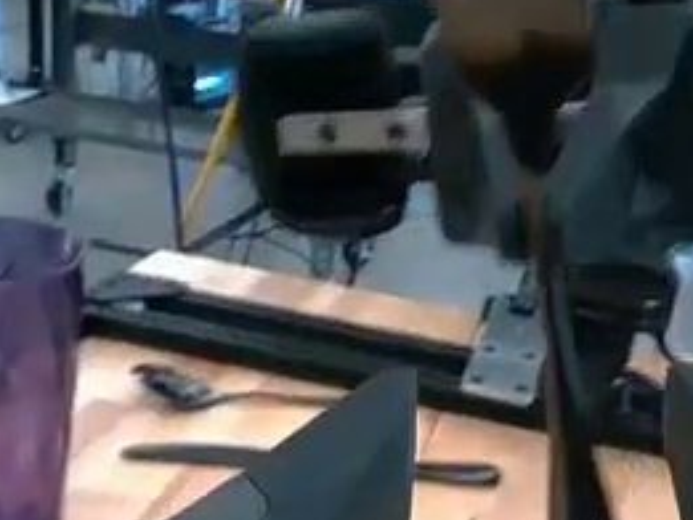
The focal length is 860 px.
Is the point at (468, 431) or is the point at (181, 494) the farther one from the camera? point at (468, 431)
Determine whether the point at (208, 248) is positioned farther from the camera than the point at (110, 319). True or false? True
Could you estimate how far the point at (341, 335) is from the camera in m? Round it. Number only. 0.67
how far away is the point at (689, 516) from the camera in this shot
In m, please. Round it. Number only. 0.09
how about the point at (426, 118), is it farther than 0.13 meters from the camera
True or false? True
